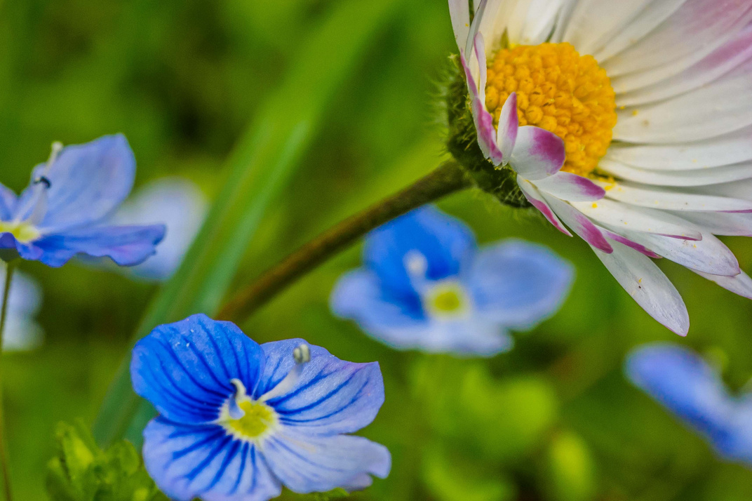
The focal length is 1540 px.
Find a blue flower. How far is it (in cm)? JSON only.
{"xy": [450, 287], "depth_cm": 8.3}
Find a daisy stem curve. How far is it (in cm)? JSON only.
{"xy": [341, 238], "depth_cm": 5.8}
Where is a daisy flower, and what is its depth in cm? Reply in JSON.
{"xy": [623, 75], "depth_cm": 6.6}
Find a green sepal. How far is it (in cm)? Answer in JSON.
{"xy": [470, 143], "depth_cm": 5.8}
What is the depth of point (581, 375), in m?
0.097
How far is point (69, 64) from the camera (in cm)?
10.8
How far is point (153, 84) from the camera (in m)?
0.110
